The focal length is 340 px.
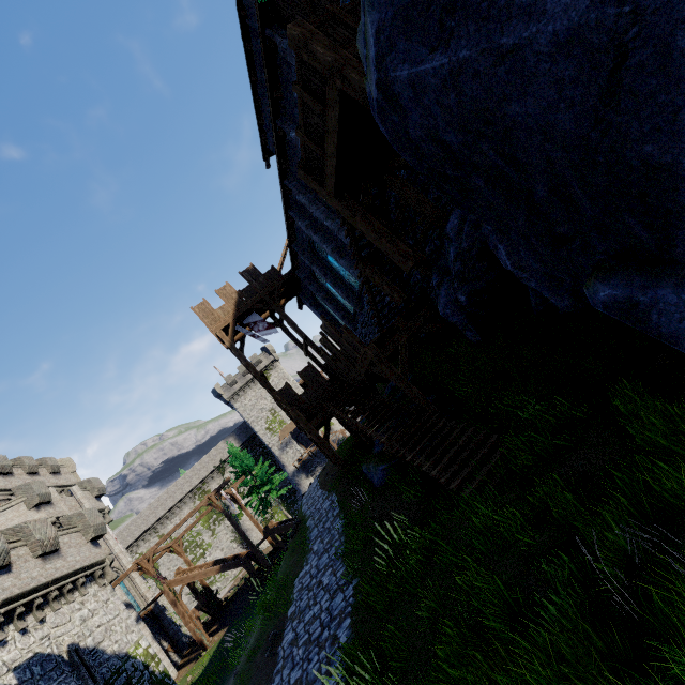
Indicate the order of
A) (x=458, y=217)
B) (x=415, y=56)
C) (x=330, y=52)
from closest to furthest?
(x=415, y=56), (x=330, y=52), (x=458, y=217)

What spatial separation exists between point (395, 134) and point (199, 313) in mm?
21343

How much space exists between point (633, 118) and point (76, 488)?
40.3 m

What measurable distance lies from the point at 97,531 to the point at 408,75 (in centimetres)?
2712

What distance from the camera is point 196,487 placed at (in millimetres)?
51844

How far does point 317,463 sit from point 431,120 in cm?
5327

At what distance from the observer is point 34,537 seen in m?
16.6

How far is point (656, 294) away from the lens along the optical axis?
3.04 m

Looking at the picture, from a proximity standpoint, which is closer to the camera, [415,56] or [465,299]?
[415,56]

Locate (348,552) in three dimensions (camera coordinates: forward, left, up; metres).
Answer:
(10.65, -0.18, -6.54)

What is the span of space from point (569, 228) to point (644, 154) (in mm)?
1310

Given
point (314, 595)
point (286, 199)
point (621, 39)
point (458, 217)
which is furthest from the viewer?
point (286, 199)

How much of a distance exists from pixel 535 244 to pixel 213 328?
20.7 m

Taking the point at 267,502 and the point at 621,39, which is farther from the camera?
the point at 267,502

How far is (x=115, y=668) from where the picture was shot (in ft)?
53.2

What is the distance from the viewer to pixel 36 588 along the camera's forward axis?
602 inches

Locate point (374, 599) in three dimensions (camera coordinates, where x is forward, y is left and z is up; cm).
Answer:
(733, -68, -551)

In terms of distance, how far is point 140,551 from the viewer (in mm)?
48906

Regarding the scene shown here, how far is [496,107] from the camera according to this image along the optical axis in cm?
257

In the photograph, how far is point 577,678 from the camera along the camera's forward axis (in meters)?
3.55

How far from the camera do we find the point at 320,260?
20.1 metres

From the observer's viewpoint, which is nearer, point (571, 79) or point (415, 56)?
point (571, 79)

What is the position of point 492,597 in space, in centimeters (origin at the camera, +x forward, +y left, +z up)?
(511, -225, -381)
